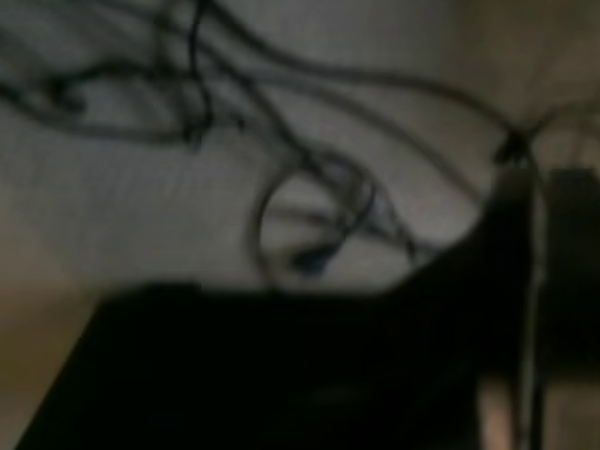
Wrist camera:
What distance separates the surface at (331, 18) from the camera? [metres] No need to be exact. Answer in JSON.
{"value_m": 0.65}
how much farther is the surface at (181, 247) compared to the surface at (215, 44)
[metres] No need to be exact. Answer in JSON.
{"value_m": 0.14}
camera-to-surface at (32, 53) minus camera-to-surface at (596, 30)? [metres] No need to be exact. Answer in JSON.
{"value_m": 0.16}
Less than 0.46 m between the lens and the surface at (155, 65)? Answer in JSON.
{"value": false}
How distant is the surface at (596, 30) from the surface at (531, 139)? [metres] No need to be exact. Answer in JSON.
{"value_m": 0.11}
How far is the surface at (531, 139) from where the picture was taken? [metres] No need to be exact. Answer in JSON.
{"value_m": 0.65}
